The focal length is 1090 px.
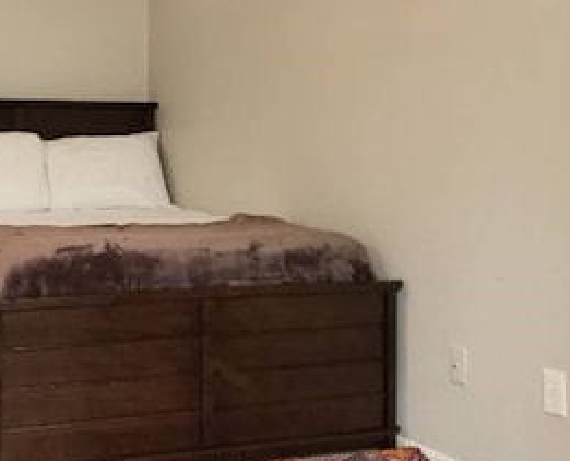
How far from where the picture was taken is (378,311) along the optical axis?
11.8 ft

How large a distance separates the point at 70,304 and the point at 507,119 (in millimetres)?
1341

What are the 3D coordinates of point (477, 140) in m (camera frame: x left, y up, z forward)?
(-0.55, 0.26, 3.25)

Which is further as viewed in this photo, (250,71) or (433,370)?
(250,71)

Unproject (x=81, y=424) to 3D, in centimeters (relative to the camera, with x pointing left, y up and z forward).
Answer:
(58, -56, 314)

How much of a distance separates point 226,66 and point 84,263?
5.28 feet

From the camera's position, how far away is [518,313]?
3.15m

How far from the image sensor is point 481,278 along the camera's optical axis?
129 inches

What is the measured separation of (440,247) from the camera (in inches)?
135

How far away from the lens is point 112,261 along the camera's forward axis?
10.5ft

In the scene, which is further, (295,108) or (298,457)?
(295,108)

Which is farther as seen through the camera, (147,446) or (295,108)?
(295,108)

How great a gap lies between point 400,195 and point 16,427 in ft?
4.62

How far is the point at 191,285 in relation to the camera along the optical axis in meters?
3.32

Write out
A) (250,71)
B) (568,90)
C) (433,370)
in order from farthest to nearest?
(250,71)
(433,370)
(568,90)

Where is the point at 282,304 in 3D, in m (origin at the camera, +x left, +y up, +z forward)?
(0.01, -0.23, 3.43)

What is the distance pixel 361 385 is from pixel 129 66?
2264 mm

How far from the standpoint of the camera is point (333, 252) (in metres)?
3.55

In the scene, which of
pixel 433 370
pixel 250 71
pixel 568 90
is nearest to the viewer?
pixel 568 90

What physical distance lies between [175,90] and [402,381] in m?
1.93

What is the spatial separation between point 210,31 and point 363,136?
1.21 m

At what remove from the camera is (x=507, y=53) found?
313 centimetres

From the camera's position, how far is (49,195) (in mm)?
4525
